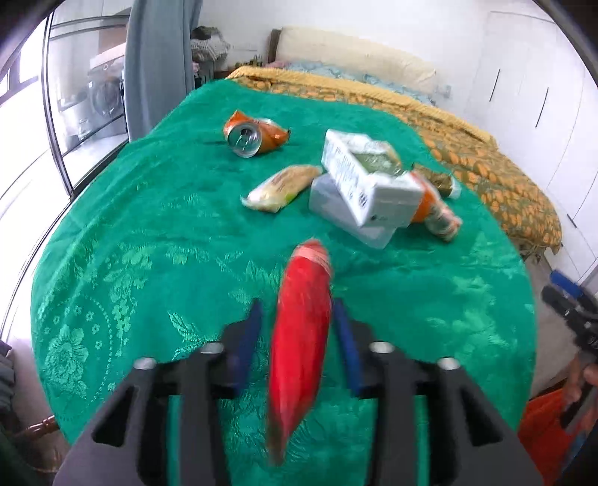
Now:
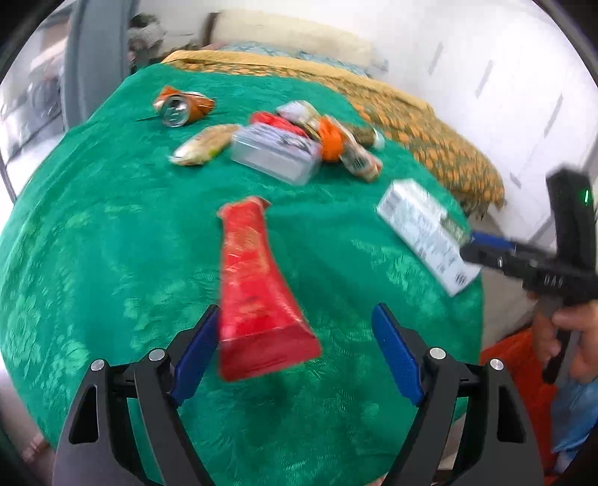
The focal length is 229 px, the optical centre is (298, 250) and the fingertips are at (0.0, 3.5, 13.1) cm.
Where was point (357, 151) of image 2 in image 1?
[441, 211]
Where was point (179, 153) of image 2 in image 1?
[253, 196]
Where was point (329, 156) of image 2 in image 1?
[414, 219]
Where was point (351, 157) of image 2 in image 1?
[435, 218]
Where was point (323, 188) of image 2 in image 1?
[403, 253]
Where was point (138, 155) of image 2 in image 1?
[205, 188]
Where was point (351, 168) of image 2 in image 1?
[431, 228]
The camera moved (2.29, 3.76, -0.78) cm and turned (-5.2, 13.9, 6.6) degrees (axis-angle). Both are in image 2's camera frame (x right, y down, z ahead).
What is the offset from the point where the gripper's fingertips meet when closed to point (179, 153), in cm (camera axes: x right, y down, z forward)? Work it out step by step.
In image 1: (253, 196)
Lens distortion: too large to triangulate
Depth ≈ 19.5 cm
Right of the camera ≈ -12.1 cm
Down from the camera ≈ -9.9 cm
From the fingertips = (right, down, depth) - fingertips = (-12.1, -9.9, 19.5) - (0.0, 3.5, 13.1) = (-12.1, -13.4, 6.4) cm
Between the fingers? no
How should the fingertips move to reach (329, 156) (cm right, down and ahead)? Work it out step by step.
In image 1: (414, 219)
Lens distortion: significant, but it mostly cancels in the depth
With the camera's turn undone = (414, 219) rotated by (5.2, -13.9, -6.6) degrees = (347, 192)
Shift in y = 192 - 156 = 36 px
Pixels from centre = 192 - 250 = -58 px
Depth = (focal length * move down - pixels from centre * move ahead) / shift = (229 * 3.76 - (-58) * (-0.78)) / 36 = (861.04 - 45.24) / 36 = 815.8 / 36 = 22.7 cm
Right of the camera ≈ 3.3 cm
Down from the camera ≈ -10.0 cm
From the fingertips = (right, down, depth) - fingertips = (3.3, -10.0, 22.7) - (0.0, 3.5, 13.1) = (3.3, -13.5, 9.6) cm
Between the fingers? no
